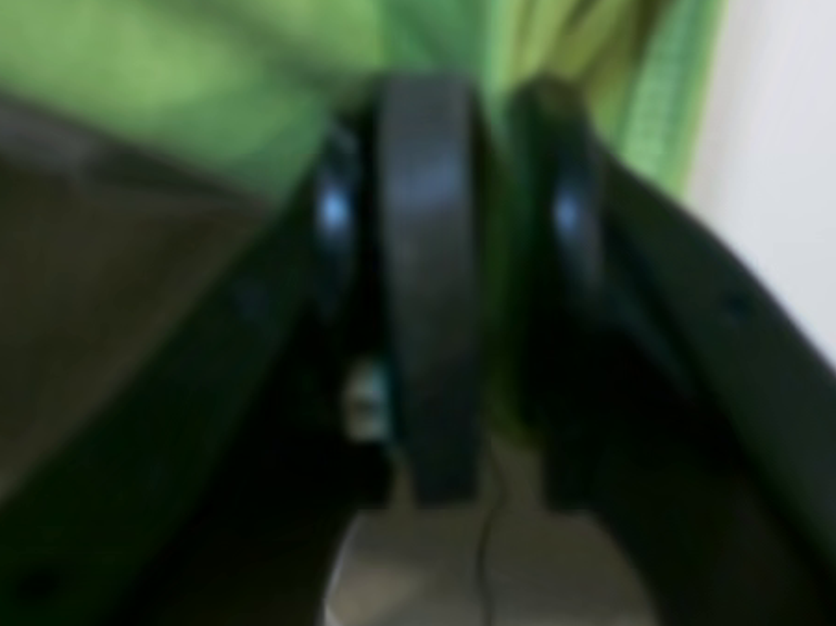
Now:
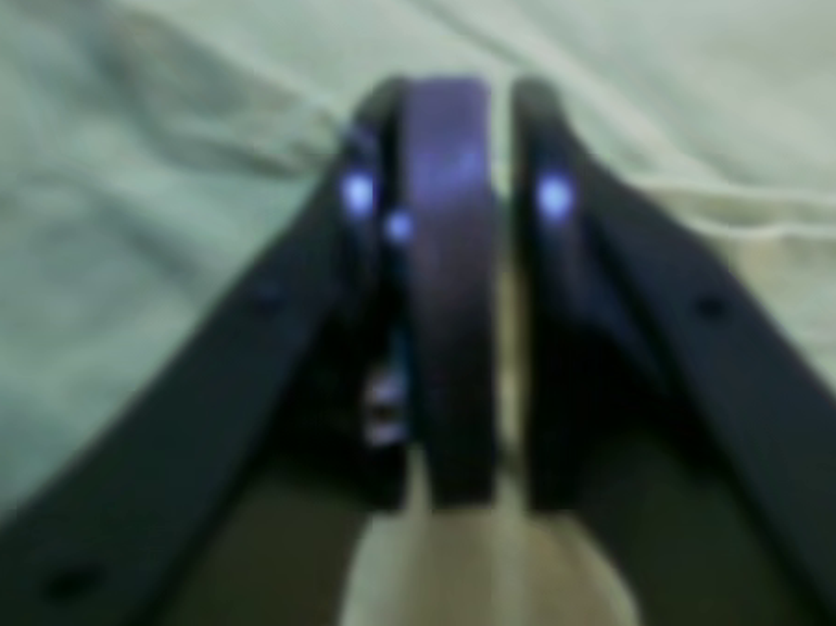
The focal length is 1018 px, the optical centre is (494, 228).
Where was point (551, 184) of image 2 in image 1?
on the gripper
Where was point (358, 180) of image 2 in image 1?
on the gripper
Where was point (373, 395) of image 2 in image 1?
on the gripper
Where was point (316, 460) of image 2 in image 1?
on the gripper
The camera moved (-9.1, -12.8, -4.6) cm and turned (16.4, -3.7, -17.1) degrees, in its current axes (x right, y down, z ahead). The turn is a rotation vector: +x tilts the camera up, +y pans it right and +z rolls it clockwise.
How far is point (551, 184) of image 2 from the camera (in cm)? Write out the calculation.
In image 1: it moves with the camera, so can't triangulate
Depth by eye ≈ 9.6 cm
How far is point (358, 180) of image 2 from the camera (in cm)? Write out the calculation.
In image 1: it moves with the camera, so can't triangulate
Depth by eye ≈ 9.6 cm
